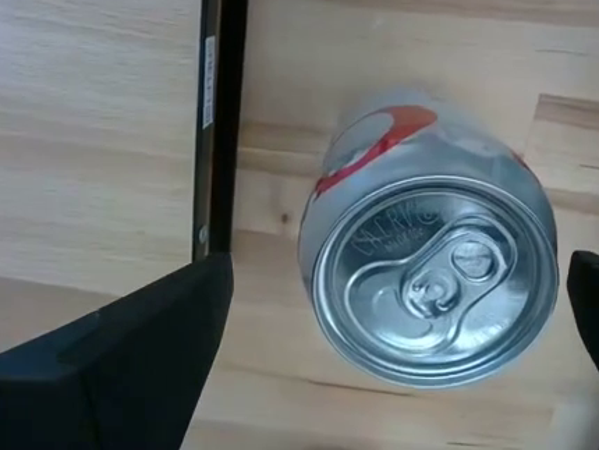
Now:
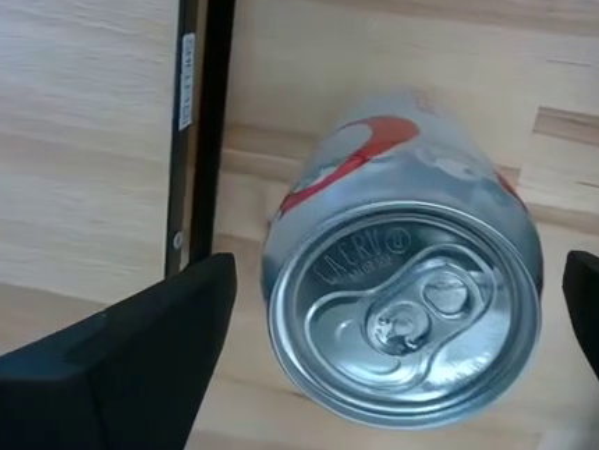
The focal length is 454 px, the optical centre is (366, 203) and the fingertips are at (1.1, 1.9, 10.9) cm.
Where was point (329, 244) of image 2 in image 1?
[366, 218]
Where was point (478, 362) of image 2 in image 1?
[502, 322]
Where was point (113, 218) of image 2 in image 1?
[139, 215]
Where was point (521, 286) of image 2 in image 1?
[540, 250]
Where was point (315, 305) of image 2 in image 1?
[354, 275]
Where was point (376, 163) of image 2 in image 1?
[404, 144]
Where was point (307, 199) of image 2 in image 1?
[343, 180]
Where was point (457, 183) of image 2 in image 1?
[478, 159]
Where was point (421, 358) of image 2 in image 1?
[451, 320]
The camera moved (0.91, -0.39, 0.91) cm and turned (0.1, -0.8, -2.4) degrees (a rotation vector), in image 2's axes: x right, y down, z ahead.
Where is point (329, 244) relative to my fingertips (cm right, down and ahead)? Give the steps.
In image 1: (366, 218)
Lens distortion: small
Without the rotation = (366, 218) rotated by (-0.1, 0.8, 2.4) degrees = (372, 219)
Parallax in x = 372 − 329 = 43 px
Pixels from centre = 372 − 366 = 6 px
Depth = (focal length × move right − pixels from centre × move ahead) / parallax = (454 × 0.91 − 6 × 0.91) / 43 = (413.14 − 5.46) / 43 = 407.68 / 43 = 9.5 cm
Right of the camera = (x − centre x) × depth / focal length = (329 − 366) × 9.5 / 454 = -0.8 cm
Down from the camera = (y − centre y) × depth / focal length = (244 − 203) × 9.5 / 454 = 0.9 cm
Offset = (right, down, depth) − fingertips = (-0.8, 0.9, 9.5) − (1.1, 1.9, 10.9) = (-1.9, -1.0, -1.4) cm
Is that point where the fingertips would close? maybe
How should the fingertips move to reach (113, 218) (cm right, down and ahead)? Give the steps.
In image 1: (139, 215)
Lens distortion: small
Without the rotation = (139, 215) rotated by (-0.1, 0.8, 2.4) degrees = (147, 206)
Parallax in x = 147 − 113 = 34 px
Pixels from centre = 147 − 366 = -219 px
Depth = (focal length × move right − pixels from centre × move ahead) / parallax = (454 × 0.91 − (-219) × 0.91) / 34 = (413.14 − (-199.29)) / 34 = 612.43 / 34 = 18.0 cm
Right of the camera = (x − centre x) × depth / focal length = (113 − 366) × 18.0 / 454 = -10.0 cm
Down from the camera = (y − centre y) × depth / focal length = (218 − 203) × 18.0 / 454 = 0.6 cm
Offset = (right, down, depth) − fingertips = (-10.0, 0.6, 18.0) − (1.1, 1.9, 10.9) = (-11.1, -1.3, 7.1) cm
Is that point where the fingertips would close? no
